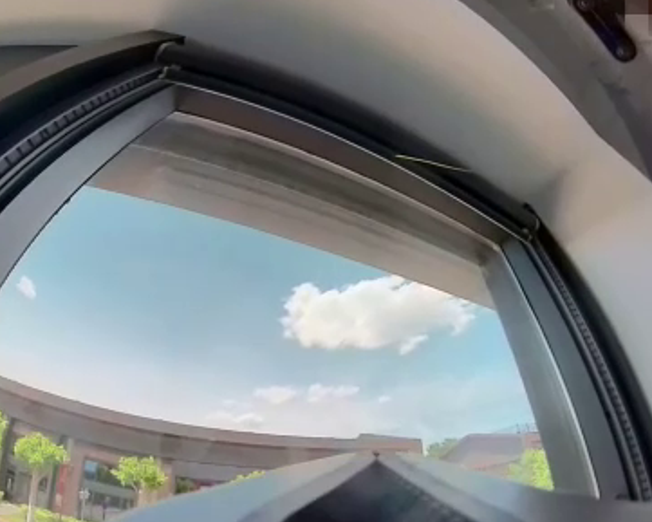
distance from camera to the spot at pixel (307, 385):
35.5 cm.
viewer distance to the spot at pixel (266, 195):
50.1 cm.
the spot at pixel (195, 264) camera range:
40.3 cm.
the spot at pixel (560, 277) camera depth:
44.8 cm.
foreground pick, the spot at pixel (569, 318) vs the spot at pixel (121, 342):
The spot at pixel (121, 342).
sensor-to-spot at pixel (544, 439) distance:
34.9 cm.
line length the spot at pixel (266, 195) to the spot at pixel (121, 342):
32.7 cm.
